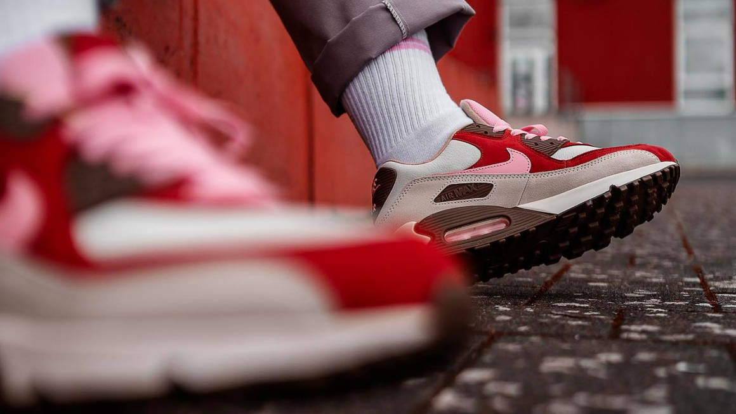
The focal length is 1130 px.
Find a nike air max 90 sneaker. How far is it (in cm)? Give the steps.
Position in the image: (523, 194)
Edges: (375, 199), (672, 188)
Apparent size = √((672 − 375)² + (199 − 188)²) = 297 px
Real size ≈ 27.3 cm
Distance = focal length × real size ÷ apparent size = 1130 × 27.3 ÷ 297 = 103.9 cm
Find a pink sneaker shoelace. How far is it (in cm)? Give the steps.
Position in the image: (158, 129)
Edges: (74, 77), (273, 200)
Apparent size = √((273 − 74)² + (200 − 77)²) = 234 px
Real size ≈ 14.7 cm
Distance = focal length × real size ÷ apparent size = 1130 × 14.7 ÷ 234 = 71.0 cm
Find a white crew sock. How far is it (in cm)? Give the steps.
Position in the image: (403, 104)
Edges: (394, 46), (413, 162)
Apparent size = √((413 − 394)² + (162 − 46)²) = 118 px
Real size ≈ 11.3 cm
Distance = focal length × real size ÷ apparent size = 1130 × 11.3 ÷ 118 = 108.2 cm
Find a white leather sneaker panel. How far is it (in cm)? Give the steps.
Position in the image: (207, 228)
Edges: (72, 230), (370, 226)
Apparent size = √((370 − 72)² + (230 − 226)²) = 298 px
Real size ≈ 17.9 cm
Distance = focal length × real size ÷ apparent size = 1130 × 17.9 ÷ 298 = 67.9 cm
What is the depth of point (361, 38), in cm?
103.7
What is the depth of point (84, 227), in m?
0.674
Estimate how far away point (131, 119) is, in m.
0.711
